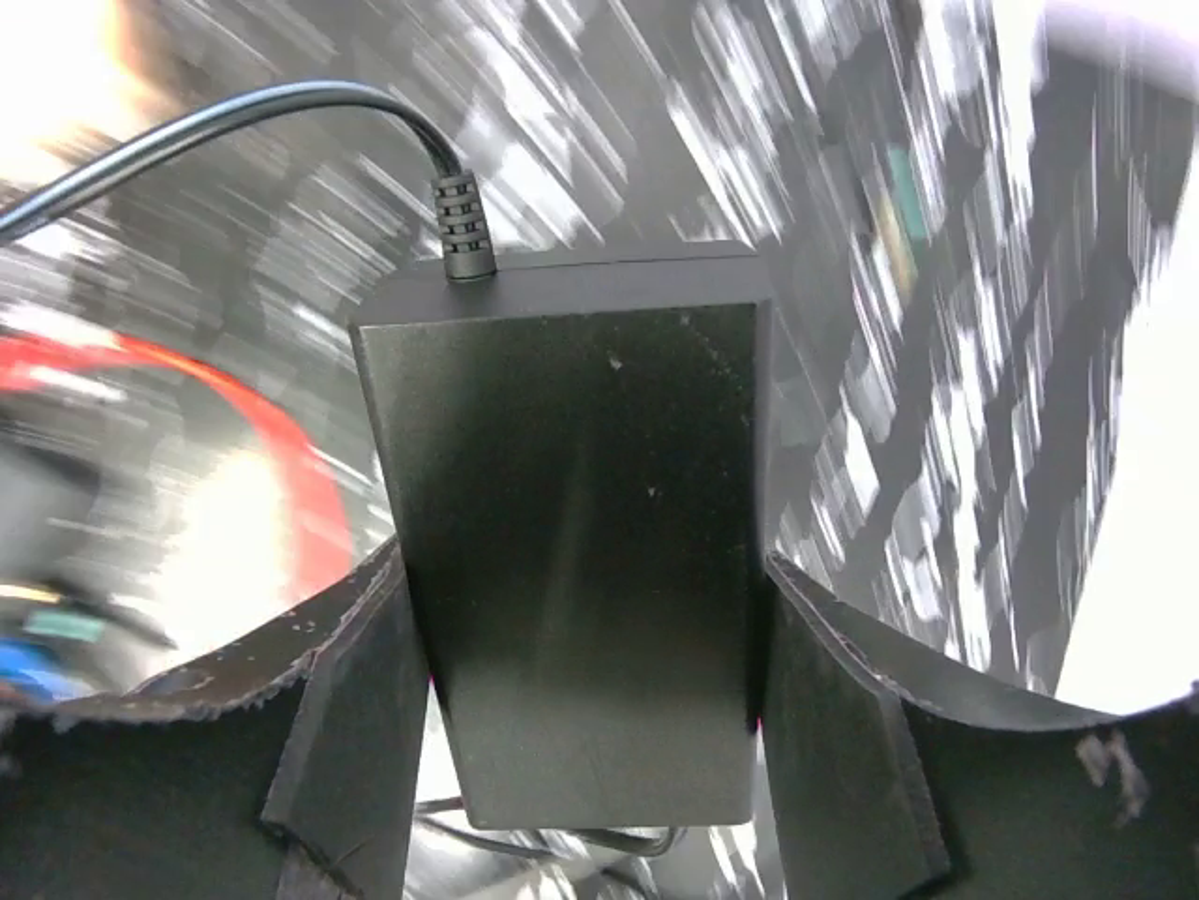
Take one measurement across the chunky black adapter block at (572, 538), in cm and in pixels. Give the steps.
Physical size ≈ 5.6 cm
Edges: (402, 543), (758, 533)
Size in pixels = √((758 - 402)² + (543 - 533)²) = 356 px
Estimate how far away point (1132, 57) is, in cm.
42.3
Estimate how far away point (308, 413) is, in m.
0.392
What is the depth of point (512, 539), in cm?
11.5
